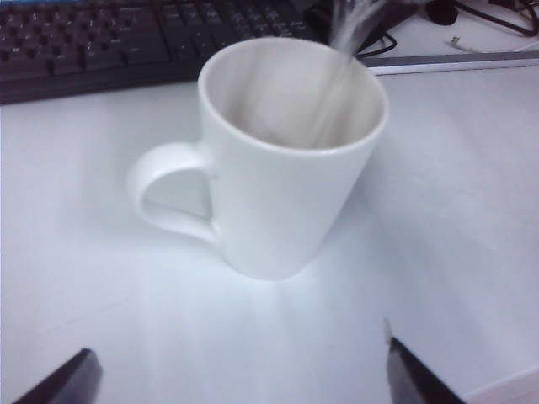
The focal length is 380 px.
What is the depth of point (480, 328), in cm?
24.3
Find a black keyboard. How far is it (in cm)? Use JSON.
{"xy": [64, 48], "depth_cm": 33.0}
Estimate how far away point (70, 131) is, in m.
0.30
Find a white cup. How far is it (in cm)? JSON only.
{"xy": [278, 195], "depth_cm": 16.8}
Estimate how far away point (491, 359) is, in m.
0.23
